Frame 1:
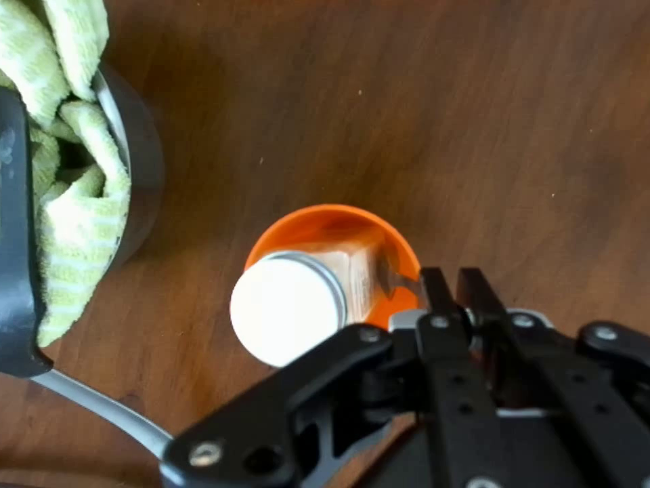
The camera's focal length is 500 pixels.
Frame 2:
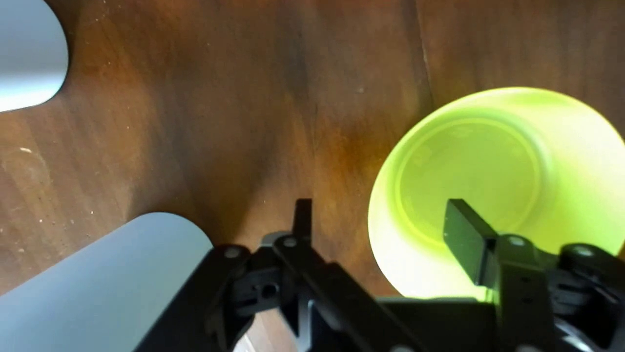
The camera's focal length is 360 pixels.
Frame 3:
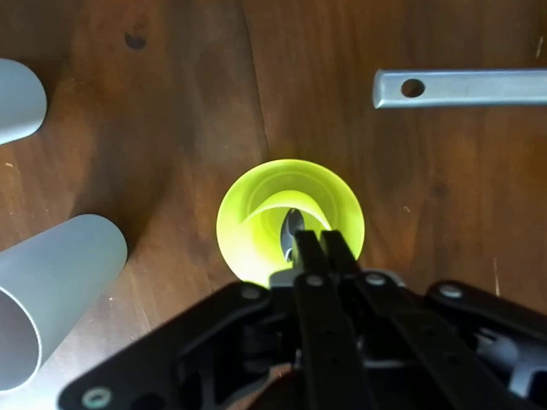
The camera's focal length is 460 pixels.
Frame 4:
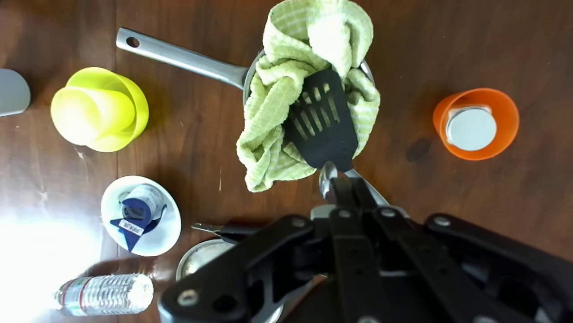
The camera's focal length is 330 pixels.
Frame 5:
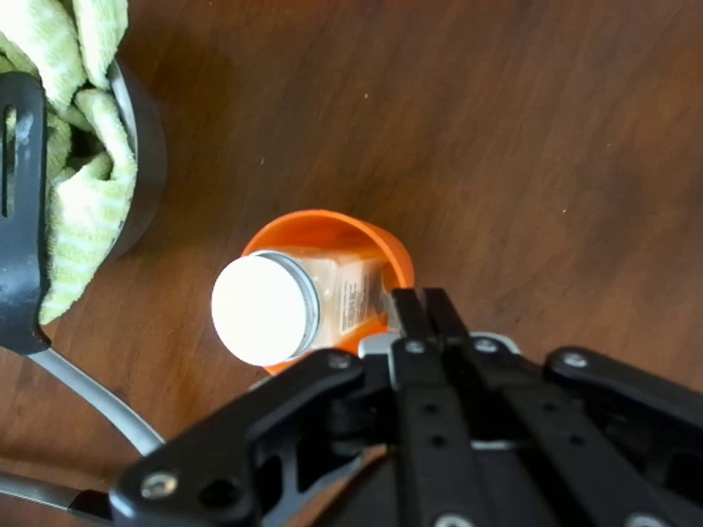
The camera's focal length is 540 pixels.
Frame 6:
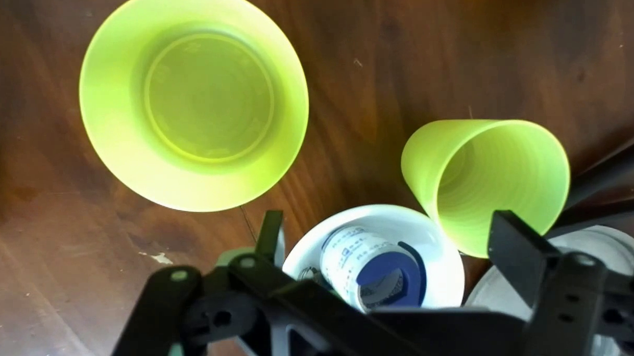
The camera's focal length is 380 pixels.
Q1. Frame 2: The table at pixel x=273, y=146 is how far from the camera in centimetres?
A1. 21.6

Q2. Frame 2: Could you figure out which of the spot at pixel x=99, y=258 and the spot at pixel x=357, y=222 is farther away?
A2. spot at pixel x=357, y=222

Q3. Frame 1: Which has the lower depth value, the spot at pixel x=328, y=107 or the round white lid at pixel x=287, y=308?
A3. round white lid at pixel x=287, y=308

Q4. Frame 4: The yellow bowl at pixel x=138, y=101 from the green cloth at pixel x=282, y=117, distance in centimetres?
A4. 23.3

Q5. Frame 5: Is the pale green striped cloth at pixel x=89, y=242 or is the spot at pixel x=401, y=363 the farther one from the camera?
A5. pale green striped cloth at pixel x=89, y=242

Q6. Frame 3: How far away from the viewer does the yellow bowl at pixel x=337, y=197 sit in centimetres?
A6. 37.6

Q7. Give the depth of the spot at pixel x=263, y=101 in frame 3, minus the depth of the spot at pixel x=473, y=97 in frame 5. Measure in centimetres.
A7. 9.6

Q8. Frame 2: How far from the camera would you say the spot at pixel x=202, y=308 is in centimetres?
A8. 9.0

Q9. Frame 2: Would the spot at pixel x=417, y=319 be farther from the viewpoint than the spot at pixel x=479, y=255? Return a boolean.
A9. false

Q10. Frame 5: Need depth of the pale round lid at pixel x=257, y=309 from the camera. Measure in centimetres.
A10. 20.2

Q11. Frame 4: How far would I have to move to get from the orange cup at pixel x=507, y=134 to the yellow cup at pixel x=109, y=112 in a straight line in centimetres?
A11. 48.3

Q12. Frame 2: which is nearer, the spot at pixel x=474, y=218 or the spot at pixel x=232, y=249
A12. spot at pixel x=232, y=249

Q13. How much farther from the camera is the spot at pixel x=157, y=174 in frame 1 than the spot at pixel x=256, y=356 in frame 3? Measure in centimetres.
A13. 15.9

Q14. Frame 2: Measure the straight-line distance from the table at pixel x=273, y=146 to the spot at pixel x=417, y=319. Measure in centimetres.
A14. 14.8

